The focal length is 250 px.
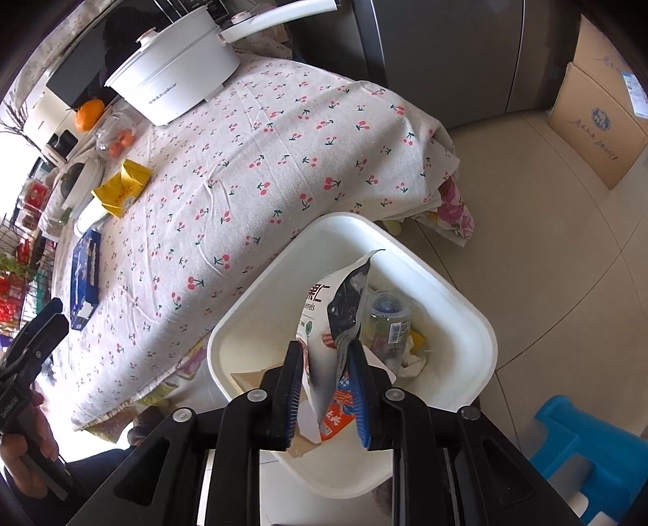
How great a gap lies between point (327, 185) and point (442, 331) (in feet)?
0.670

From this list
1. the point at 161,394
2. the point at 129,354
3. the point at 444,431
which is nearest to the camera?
the point at 444,431

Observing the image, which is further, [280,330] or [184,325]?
[280,330]

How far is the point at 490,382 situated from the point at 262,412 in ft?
1.556

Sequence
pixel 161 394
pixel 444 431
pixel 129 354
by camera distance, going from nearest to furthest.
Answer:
1. pixel 444 431
2. pixel 129 354
3. pixel 161 394

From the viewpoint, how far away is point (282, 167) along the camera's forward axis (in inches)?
8.19

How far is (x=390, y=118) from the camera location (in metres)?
0.194

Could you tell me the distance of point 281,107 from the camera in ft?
0.798

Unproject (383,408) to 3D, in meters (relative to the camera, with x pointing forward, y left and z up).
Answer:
(0.074, -0.019, -0.041)

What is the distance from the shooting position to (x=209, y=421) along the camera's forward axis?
2.68 inches

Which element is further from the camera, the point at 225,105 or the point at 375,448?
the point at 225,105

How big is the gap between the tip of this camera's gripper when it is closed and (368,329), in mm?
163

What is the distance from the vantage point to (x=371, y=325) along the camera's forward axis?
0.918 feet

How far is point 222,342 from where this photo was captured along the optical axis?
9.75 inches

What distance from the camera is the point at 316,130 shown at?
0.695 ft

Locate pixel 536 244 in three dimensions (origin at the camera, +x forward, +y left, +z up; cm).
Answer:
(40.4, -47.0, 9.0)

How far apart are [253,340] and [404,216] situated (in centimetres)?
23.3

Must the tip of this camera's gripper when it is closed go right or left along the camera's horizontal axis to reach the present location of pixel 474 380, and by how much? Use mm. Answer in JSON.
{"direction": "right", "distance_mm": 125}

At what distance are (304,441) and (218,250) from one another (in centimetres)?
21.4

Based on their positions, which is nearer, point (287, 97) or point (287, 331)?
point (287, 97)

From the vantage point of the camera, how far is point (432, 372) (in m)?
0.364

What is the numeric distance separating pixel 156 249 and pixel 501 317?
0.574m

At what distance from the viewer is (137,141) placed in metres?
0.378

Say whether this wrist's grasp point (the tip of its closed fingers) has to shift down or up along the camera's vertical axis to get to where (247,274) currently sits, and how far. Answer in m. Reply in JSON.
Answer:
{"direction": "up", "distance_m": 0.047}

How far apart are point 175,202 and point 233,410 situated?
27.1cm

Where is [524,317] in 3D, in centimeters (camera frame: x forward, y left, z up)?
(38.3, -40.1, -6.6)

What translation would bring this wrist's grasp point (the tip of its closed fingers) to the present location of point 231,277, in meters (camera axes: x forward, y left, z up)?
(0.094, 0.090, 0.044)
